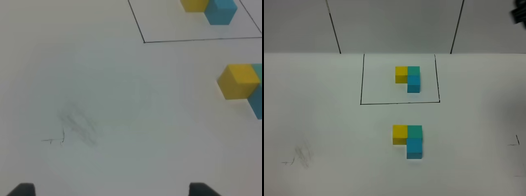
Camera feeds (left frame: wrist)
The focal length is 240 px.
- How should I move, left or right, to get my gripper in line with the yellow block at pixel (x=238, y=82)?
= right
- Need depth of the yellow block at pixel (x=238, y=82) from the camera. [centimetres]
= 33.3
